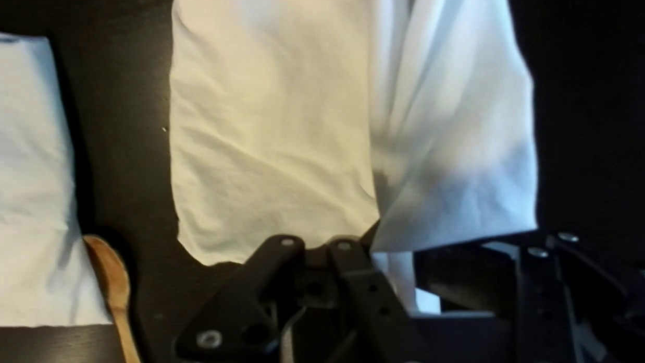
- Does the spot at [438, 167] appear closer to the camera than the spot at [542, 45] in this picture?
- yes
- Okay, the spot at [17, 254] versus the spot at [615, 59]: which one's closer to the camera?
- the spot at [615, 59]
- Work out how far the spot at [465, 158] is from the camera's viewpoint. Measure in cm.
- approximately 14.3 centimetres
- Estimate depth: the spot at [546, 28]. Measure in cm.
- approximately 25.9 centimetres
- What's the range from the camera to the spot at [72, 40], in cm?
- approximately 29.1 centimetres
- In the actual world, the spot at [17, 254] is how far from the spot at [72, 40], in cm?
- approximately 20.8 centimetres
